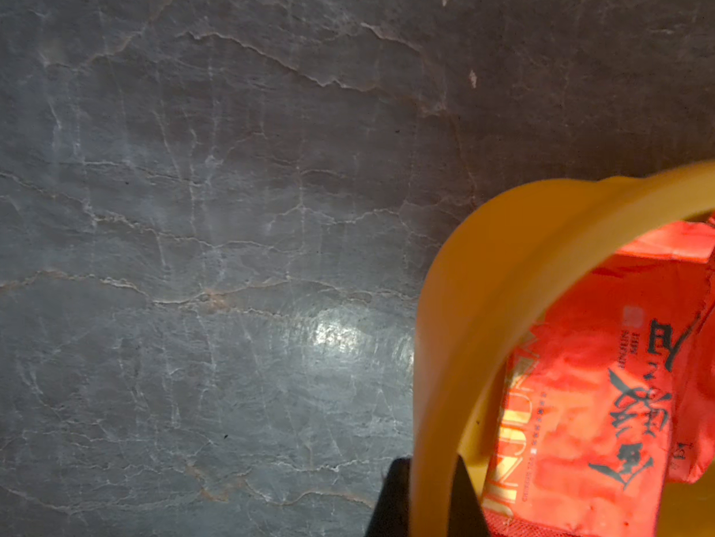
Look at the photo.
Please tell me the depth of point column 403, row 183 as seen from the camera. I'd estimate 0.155 meters.
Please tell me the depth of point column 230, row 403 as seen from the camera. I'd estimate 0.197 meters.
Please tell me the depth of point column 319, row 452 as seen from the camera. I'd estimate 0.197 meters.
